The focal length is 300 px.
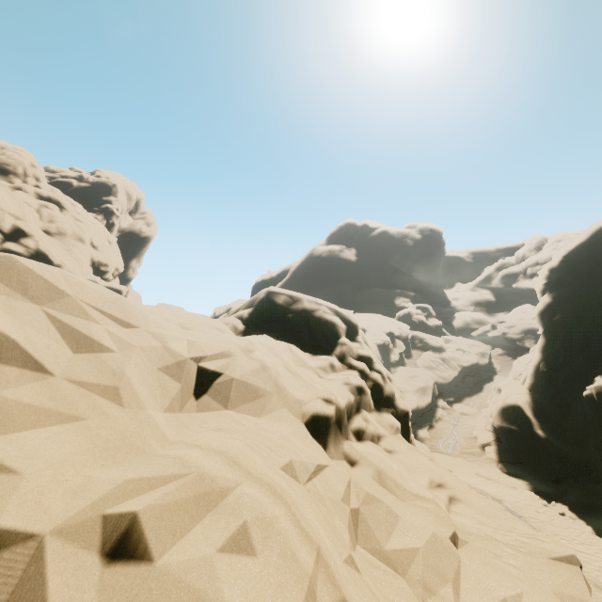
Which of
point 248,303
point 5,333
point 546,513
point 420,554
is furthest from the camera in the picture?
point 546,513

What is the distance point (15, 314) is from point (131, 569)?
2.80m

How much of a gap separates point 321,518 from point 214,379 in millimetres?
2451

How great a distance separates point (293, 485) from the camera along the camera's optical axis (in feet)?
11.2

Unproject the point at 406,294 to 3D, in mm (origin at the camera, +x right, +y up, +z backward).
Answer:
(24170, 1396, -68750)

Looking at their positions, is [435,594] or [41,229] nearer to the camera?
[435,594]

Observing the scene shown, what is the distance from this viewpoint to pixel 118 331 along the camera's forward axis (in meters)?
4.21

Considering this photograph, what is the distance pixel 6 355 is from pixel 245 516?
2761 millimetres

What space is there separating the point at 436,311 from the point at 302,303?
69683 millimetres

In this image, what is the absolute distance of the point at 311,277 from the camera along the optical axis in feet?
260

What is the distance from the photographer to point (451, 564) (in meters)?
4.35

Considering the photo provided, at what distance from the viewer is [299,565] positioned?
2512mm

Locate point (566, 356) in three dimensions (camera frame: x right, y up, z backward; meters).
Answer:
(20.44, -4.23, -23.16)

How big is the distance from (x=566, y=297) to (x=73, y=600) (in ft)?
105

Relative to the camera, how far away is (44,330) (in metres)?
3.41

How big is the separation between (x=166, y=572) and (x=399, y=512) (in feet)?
13.5

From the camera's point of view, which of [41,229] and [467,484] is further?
[41,229]

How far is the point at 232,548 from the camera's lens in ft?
7.55

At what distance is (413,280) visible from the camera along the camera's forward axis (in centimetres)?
7969

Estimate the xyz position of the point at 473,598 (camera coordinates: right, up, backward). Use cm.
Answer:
(230, -397, -402)

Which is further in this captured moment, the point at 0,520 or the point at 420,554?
the point at 420,554

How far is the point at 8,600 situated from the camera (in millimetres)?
1838

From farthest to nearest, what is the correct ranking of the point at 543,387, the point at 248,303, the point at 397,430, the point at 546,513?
the point at 543,387, the point at 546,513, the point at 248,303, the point at 397,430
